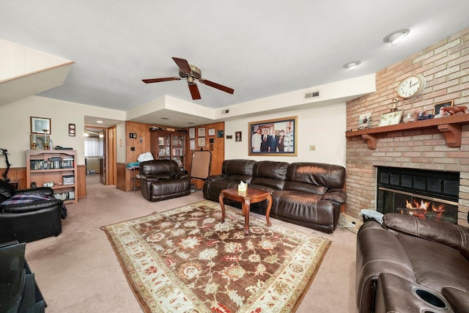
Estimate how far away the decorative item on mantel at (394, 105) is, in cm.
238.7
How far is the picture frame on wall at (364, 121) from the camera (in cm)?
281.7
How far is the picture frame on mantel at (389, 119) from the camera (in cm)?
239.5
